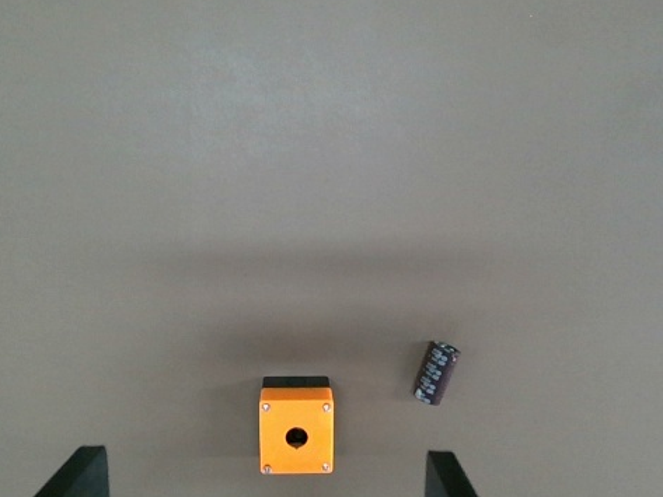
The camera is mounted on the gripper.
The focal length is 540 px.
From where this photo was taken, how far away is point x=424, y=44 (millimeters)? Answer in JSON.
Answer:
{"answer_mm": 530}
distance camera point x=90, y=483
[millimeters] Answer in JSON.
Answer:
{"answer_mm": 134}
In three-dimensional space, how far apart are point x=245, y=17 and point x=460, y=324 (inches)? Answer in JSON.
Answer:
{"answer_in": 14.7}
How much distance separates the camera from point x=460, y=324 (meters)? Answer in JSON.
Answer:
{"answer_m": 0.578}
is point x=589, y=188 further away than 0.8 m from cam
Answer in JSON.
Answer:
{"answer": false}
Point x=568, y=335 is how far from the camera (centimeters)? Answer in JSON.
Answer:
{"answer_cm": 58.8}
